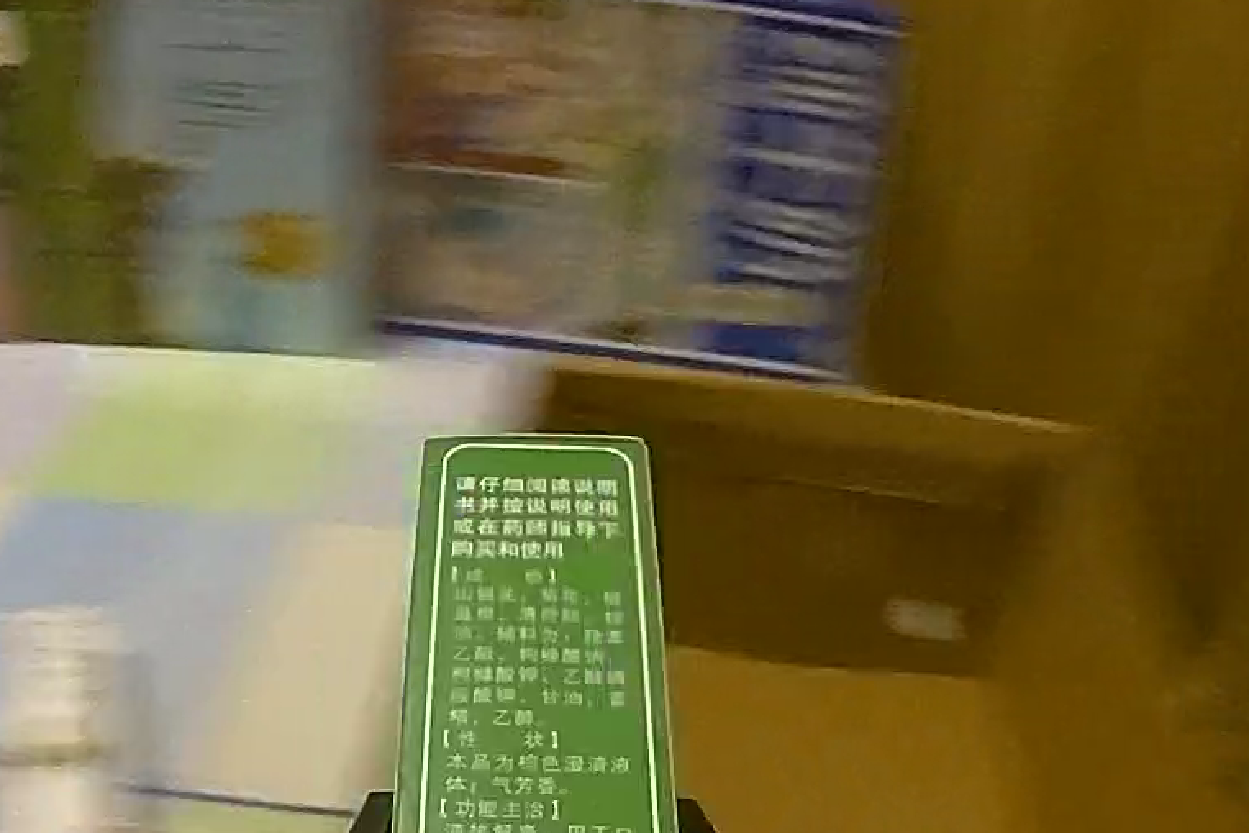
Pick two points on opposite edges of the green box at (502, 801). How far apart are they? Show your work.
Physical size ≈ 2.8 cm
Edge pixels: (395, 801), (674, 801)
Size in the image = 674 - 395 = 279 px
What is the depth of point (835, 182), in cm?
64.2
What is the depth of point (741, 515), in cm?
47.3
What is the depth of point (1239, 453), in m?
0.855
